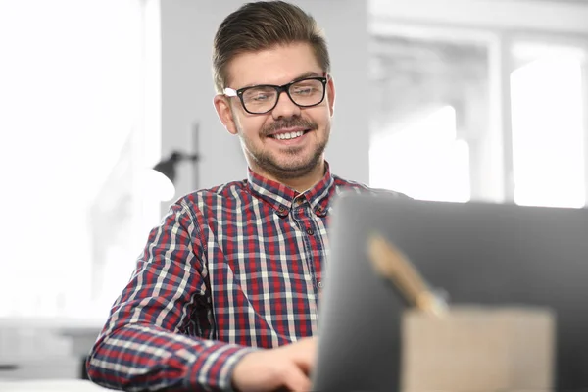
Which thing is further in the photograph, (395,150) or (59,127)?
(395,150)

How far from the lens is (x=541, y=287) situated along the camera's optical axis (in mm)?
645

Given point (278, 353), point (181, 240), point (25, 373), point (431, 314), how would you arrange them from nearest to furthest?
point (431, 314) < point (278, 353) < point (181, 240) < point (25, 373)

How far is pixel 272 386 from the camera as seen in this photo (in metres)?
0.82

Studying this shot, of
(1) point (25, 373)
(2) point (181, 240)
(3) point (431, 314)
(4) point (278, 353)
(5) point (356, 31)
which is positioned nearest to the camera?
(3) point (431, 314)

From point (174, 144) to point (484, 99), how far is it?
85.1 inches

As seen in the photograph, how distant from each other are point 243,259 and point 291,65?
40 centimetres

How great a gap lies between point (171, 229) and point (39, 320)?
2704 millimetres

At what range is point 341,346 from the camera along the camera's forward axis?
63 centimetres

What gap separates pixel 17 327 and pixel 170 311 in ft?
9.40

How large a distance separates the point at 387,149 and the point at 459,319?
4.22 metres

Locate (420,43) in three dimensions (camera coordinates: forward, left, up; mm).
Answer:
(4887, -827, 993)

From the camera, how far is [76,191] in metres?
3.98

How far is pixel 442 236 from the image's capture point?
639 mm

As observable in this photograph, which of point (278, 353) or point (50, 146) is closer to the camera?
point (278, 353)

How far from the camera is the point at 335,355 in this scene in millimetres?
634

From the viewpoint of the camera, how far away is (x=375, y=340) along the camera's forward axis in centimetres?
62

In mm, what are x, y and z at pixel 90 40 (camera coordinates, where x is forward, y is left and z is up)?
(4145, 1124, 859)

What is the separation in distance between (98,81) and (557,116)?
299 centimetres

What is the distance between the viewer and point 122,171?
4168 millimetres

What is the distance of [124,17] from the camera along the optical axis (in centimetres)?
424

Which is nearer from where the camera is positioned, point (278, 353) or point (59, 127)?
point (278, 353)

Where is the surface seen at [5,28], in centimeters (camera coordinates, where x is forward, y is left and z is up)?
(400, 154, 89)
